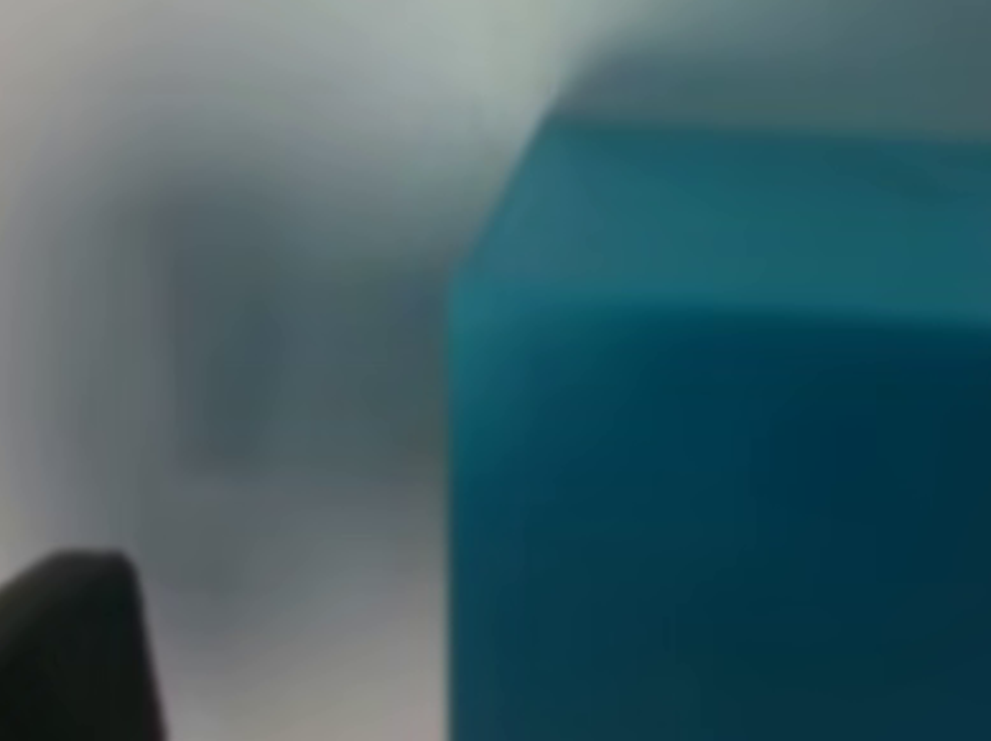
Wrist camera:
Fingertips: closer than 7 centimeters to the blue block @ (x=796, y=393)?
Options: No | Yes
Yes

